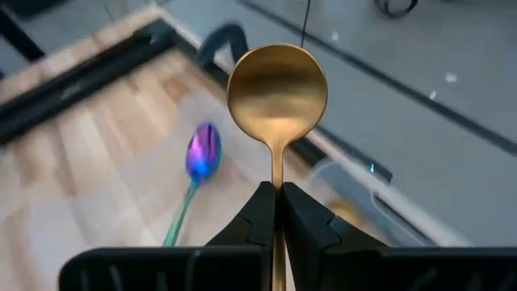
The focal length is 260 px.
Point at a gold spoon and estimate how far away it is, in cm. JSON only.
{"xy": [277, 83], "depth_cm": 10.8}
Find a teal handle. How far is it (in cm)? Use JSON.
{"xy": [173, 233], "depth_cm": 27.6}
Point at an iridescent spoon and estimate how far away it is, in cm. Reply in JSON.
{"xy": [203, 149], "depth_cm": 27.7}
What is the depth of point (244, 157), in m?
0.321
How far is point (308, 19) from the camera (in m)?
1.855
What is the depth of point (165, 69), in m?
0.434
